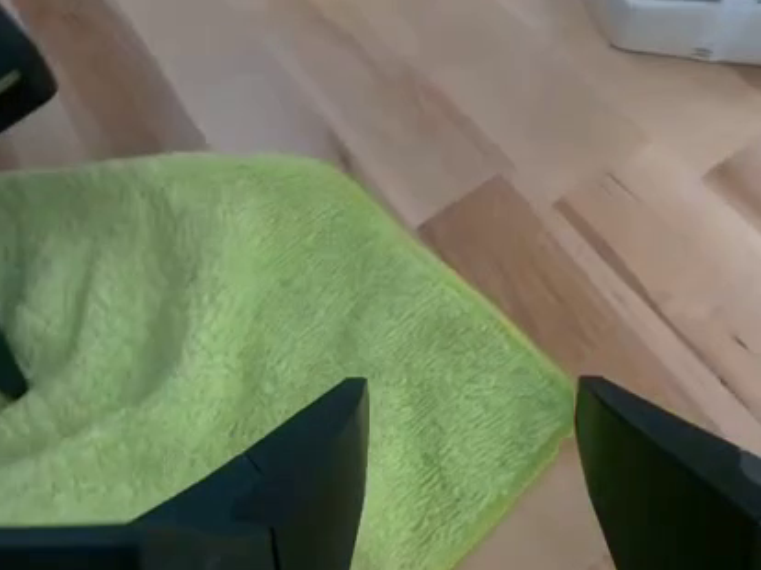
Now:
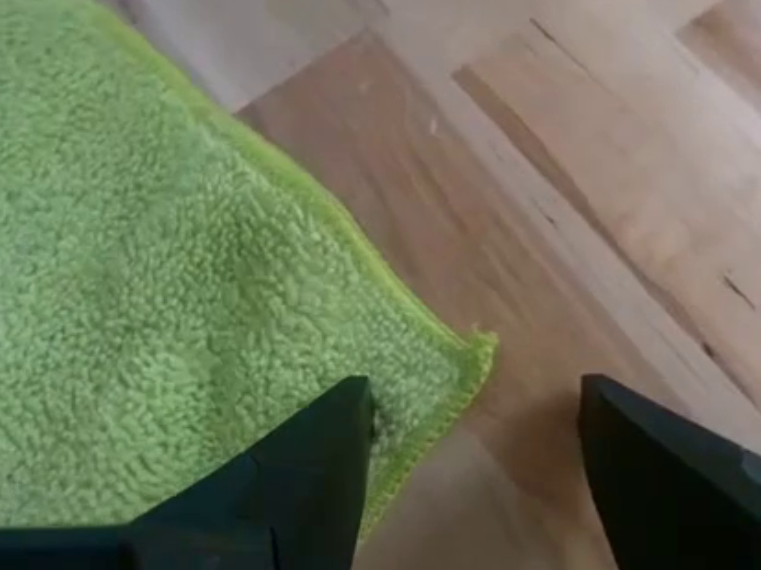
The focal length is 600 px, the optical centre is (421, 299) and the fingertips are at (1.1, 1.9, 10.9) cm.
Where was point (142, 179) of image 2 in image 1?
[360, 270]
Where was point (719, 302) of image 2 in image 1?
[729, 351]
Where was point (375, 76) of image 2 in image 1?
[503, 205]
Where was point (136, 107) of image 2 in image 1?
[358, 231]
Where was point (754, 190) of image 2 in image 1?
[754, 280]
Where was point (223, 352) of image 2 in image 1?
[420, 386]
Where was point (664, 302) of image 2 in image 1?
[692, 350]
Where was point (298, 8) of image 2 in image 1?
[454, 162]
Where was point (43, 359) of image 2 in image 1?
[308, 382]
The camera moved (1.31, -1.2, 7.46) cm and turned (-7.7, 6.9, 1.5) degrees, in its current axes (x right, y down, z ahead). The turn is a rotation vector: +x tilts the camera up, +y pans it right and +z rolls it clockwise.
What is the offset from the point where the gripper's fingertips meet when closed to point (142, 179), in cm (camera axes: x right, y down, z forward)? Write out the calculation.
Match in image 1: (360, 270)
Lens distortion: small
Without the rotation = (360, 270) rotated by (7.7, -6.9, -1.5) degrees = (282, 189)
Disparity in x = 282 − 142 = 140 px
Pixels from centre = 282 − 421 = -139 px
Depth = (focal length × move right − pixels from centre × move ahead) ÷ disparity = (600 × 1.31 − (-139) × 7.46) ÷ 140 = (786 − (-1036.94)) ÷ 140 = 1822.94 ÷ 140 = 13.0 cm
Right of the camera = (x − centre x) × depth ÷ focal length = (142 − 421) × 13.0 ÷ 600 = -6.0 cm
Down from the camera = (y − centre y) × depth ÷ focal length = (179 − 299) × 13.0 ÷ 600 = -2.6 cm
Offset = (right, down, depth) − fingertips = (-6.0, -2.6, 13.0) − (1.1, 1.9, 10.9) = (-7.1, -4.5, 2.1) cm
Between the fingers? no
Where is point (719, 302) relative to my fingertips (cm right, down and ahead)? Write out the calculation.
Match in image 1: (729, 351)
Lens distortion: small
Without the rotation = (729, 351) rotated by (7.7, -6.9, -1.5) degrees = (642, 263)
Disparity in x = 642 − 719 = -77 px
Pixels from centre = 642 − 421 = 221 px
Depth = (focal length × move right − pixels from centre × move ahead) ÷ disparity = (600 × 1.31 − 221 × 7.46) ÷ (-77) = (786 − 1648.66) ÷ (-77) = -862.66 ÷ (-77) = 11.2 cm
Right of the camera = (x − centre x) × depth ÷ focal length = (719 − 421) × 11.2 ÷ 600 = 5.6 cm
Down from the camera = (y − centre y) × depth ÷ focal length = (302 − 299) × 11.2 ÷ 600 = 0.1 cm
Offset = (right, down, depth) − fingertips = (5.6, 0.1, 11.2) − (1.1, 1.9, 10.9) = (4.5, -1.8, 0.3) cm
Between the fingers? maybe
